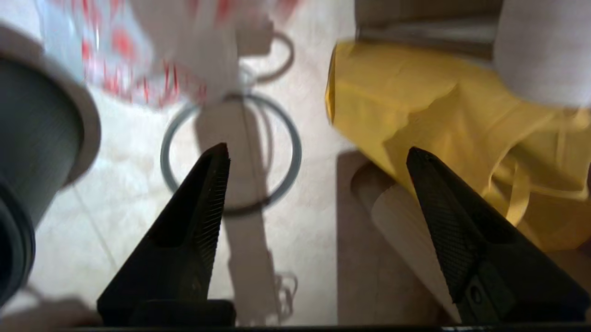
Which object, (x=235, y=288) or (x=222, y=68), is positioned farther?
(x=235, y=288)

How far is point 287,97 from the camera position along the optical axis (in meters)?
0.530

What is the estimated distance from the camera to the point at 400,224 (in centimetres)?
51.5

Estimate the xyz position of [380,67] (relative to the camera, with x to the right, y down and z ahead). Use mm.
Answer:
(112, -125, 389)

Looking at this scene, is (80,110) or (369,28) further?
(369,28)

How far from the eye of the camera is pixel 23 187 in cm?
26.9

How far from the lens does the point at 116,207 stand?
0.535 m

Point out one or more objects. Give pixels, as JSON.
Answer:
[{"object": "ring", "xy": [298, 156]}]

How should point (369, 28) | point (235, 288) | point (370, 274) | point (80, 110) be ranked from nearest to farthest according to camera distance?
point (80, 110) → point (369, 28) → point (235, 288) → point (370, 274)

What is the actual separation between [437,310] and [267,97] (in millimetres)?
1079

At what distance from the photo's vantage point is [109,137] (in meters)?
0.479

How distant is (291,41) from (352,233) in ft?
1.604

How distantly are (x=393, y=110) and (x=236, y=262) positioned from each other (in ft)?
1.597

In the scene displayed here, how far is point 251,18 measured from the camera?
453mm

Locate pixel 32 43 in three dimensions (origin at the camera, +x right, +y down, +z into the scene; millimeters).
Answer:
(-347, -156, 390)

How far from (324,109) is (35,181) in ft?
1.415

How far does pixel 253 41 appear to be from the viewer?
18.49 inches

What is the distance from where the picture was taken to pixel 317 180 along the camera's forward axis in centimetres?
63.9
